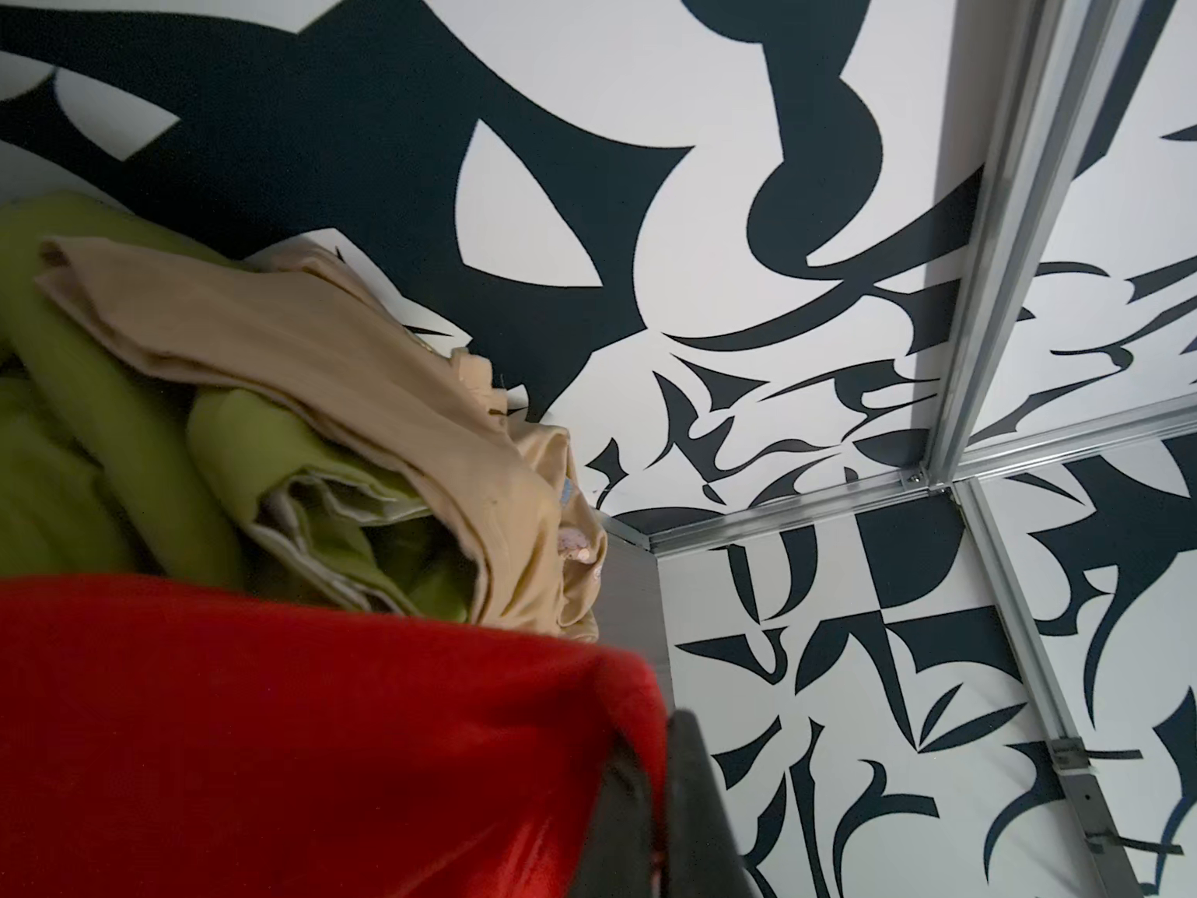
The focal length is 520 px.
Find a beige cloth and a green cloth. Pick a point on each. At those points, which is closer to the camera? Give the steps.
Beige cloth: pixel (292, 335), depth: about 18.7 cm
Green cloth: pixel (313, 478), depth: about 15.8 cm
Compare the depths: 15.8 < 18.7
Closer: green cloth
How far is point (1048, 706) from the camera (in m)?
0.598
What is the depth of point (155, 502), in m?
0.150
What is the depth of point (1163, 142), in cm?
29.5
